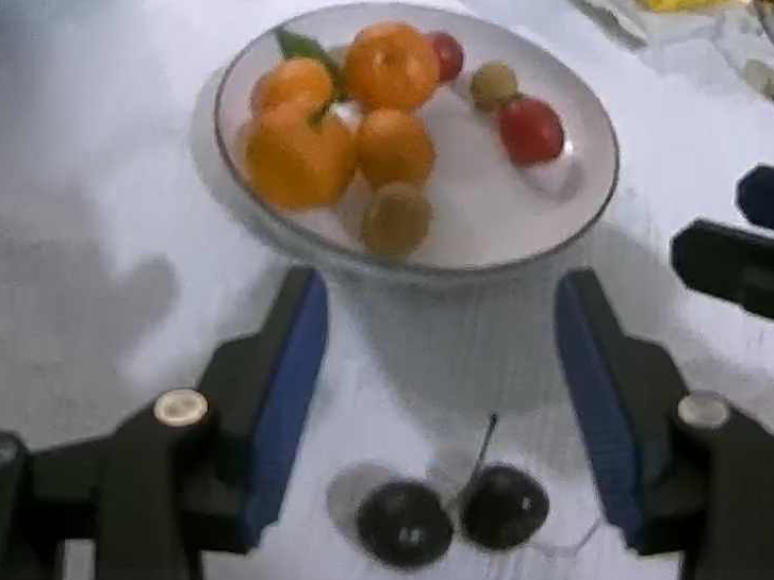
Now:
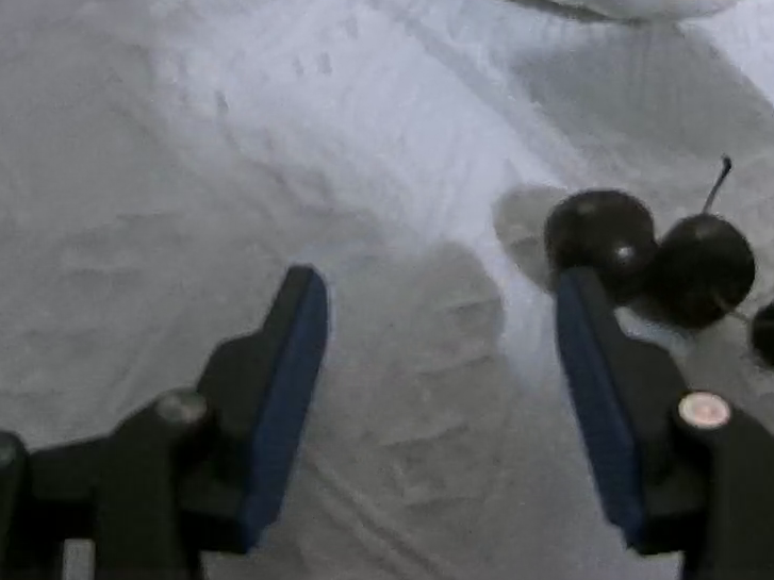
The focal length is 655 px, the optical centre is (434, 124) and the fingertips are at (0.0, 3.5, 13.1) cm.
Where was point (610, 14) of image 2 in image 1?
[437, 283]
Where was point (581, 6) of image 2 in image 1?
[408, 281]
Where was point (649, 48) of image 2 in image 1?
[480, 304]
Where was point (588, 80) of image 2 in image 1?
[414, 353]
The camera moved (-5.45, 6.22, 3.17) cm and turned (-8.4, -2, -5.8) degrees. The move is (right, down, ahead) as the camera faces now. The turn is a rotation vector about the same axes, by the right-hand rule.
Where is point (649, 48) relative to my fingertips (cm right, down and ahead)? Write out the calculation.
Match in image 1: (480, 304)
Lens distortion: small
With the camera's turn undone = (480, 304) rotated by (8.4, 2, 5.8) degrees = (488, 209)
Disparity in x = 488 − 649 = -161 px
Pixels from centre = 488 − 434 = 54 px
Depth = (focal length × move right − pixels from centre × move ahead) ÷ disparity = (655 × (-5.45) − 54 × 3.17) ÷ (-161) = (-3569.75 − 171.18) ÷ (-161) = -3740.93 ÷ (-161) = 23.2 cm
Right of the camera ≈ 8.0 cm
Down from the camera ≈ -2.8 cm
Offset = (right, down, depth) − fingertips = (8.0, -2.8, 23.2) − (0.0, 3.5, 13.1) = (8.0, -6.3, 10.1) cm
If I closed now, would that point be between the fingertips? no
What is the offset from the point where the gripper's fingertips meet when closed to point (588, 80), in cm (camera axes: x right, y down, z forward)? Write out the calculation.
Match in image 1: (414, 353)
Lens distortion: small
With the camera's turn undone = (414, 353) rotated by (8.4, 2, 5.8) degrees = (420, 248)
Disparity in x = 420 − 588 = -168 px
Pixels from centre = 420 − 434 = -14 px
Depth = (focal length × move right − pixels from centre × move ahead) ÷ disparity = (655 × (-5.45) − (-14) × 3.17) ÷ (-168) = (-3569.75 − (-44.38)) ÷ (-168) = -3525.37 ÷ (-168) = 21.0 cm
Right of the camera = (x − centre x) × depth ÷ focal length = (588 − 434) × 21.0 ÷ 655 = 4.9 cm
Down from the camera = (y − centre y) × depth ÷ focal length = (80 − 124) × 21.0 ÷ 655 = -1.4 cm
Offset = (right, down, depth) − fingertips = (4.9, -1.4, 21.0) − (0.0, 3.5, 13.1) = (4.9, -4.9, 7.9) cm
If I closed now, would that point be between the fingertips? no
